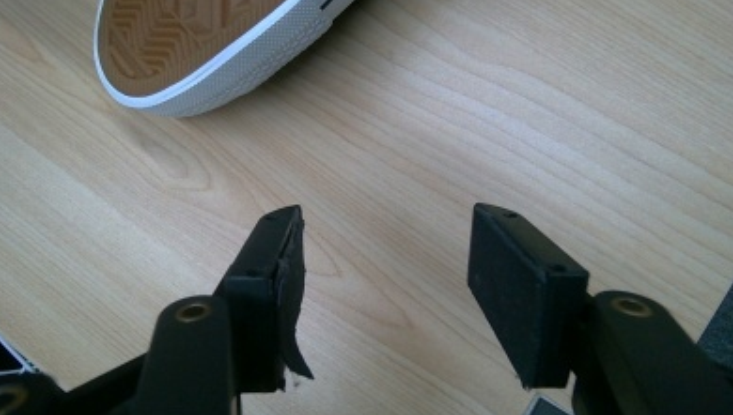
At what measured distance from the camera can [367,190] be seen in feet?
0.632

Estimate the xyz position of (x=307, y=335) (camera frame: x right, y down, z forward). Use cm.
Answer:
(-2.7, 5.8, 18.6)

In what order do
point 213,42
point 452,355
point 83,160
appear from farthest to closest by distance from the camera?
point 83,160 > point 452,355 > point 213,42

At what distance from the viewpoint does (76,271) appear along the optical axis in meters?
0.194

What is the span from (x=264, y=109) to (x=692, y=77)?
201 millimetres

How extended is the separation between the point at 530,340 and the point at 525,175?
127mm

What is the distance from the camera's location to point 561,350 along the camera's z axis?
7.5 centimetres

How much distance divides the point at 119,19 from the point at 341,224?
0.431ft

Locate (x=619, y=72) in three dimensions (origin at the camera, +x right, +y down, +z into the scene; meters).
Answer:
(0.118, -0.063, 0.193)

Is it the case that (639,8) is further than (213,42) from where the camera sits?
Yes

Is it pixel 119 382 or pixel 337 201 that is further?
pixel 337 201

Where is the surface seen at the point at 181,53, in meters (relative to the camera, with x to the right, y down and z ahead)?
(-0.072, -0.060, 0.156)

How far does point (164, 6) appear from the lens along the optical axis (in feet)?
0.526

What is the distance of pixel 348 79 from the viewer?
200 millimetres

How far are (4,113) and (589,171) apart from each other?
29.4 cm

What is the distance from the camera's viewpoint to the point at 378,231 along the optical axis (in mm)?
190

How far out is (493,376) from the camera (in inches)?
7.07

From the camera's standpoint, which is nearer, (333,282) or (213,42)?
(213,42)

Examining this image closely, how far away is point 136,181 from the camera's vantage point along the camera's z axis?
0.199 metres

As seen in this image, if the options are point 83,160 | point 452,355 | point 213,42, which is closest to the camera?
point 213,42

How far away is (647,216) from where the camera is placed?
184mm

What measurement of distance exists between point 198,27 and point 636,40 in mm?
196

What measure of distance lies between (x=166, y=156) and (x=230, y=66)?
2.89 inches
